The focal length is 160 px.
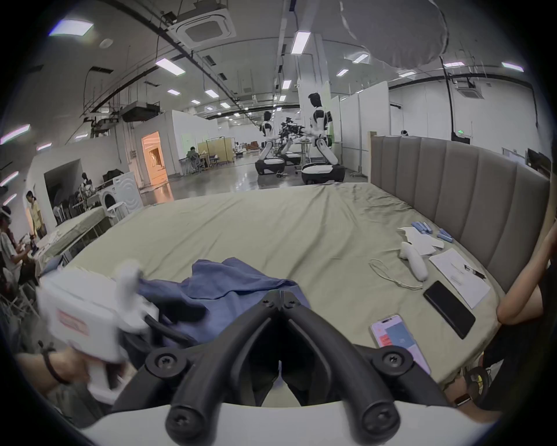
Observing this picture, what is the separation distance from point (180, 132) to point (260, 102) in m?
4.12

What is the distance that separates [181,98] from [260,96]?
3902mm

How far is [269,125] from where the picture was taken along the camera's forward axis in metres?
3.42

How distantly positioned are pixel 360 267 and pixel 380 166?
83.3 cm

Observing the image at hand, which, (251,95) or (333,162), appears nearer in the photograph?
(333,162)

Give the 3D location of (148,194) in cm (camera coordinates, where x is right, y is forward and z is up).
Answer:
(-454.8, 455.3, 100.2)

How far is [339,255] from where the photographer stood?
43.4 cm

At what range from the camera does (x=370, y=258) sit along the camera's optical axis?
1.325 feet

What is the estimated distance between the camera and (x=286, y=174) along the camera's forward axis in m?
3.70

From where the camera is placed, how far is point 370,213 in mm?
641

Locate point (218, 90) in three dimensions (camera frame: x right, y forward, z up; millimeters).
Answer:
(-2851, 5842, 6303)

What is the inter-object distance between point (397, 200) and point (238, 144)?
773.8 centimetres

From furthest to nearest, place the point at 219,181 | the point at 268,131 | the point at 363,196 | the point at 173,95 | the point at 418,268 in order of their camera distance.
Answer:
the point at 173,95 → the point at 219,181 → the point at 268,131 → the point at 363,196 → the point at 418,268

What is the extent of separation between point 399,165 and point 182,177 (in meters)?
7.55

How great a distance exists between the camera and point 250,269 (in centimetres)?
39.1

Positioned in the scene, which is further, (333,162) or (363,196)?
(333,162)

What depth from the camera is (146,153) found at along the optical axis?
5.67 m

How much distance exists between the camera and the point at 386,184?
0.85 m

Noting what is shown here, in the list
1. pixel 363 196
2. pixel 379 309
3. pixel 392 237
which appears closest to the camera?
pixel 379 309

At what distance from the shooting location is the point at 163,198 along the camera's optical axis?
380.4cm

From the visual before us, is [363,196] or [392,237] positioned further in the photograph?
[363,196]

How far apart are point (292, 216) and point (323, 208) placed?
0.15 m

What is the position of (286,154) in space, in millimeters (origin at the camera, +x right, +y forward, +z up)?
(244, 4893, 2163)
